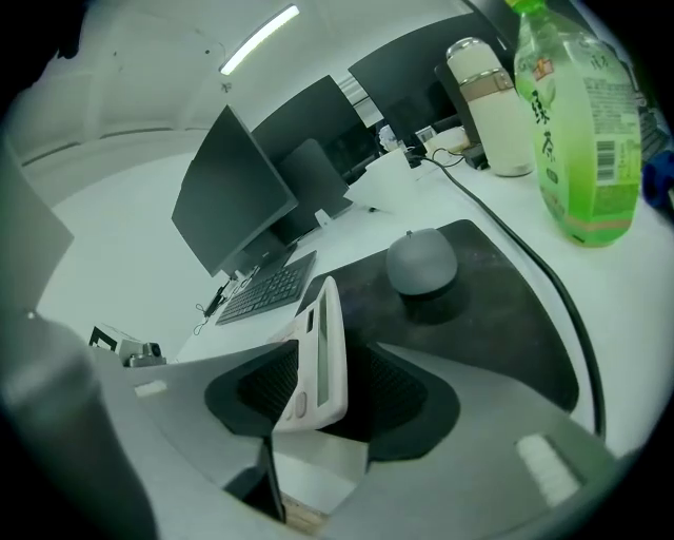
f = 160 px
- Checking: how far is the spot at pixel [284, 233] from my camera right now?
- around 22.7 in
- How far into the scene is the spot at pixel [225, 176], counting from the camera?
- around 12.8 in
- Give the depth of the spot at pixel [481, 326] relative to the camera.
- around 3.2 in
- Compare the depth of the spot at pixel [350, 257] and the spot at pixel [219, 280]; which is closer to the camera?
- the spot at pixel [350, 257]
